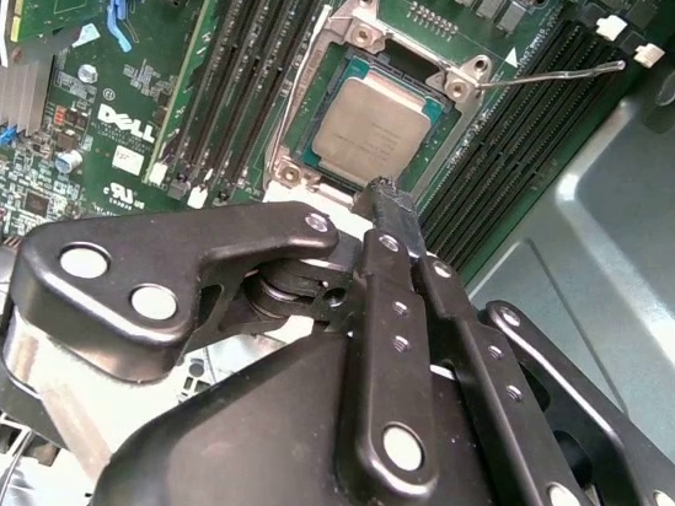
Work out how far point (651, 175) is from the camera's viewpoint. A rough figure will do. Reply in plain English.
Somewhere near 7 in.
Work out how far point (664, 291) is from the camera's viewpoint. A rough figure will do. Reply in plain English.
Somewhere near 6 in.
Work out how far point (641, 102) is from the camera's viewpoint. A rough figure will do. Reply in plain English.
Somewhere near 8 in.
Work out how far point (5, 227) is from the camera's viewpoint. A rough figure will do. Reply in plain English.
Somewhere near 10 in.
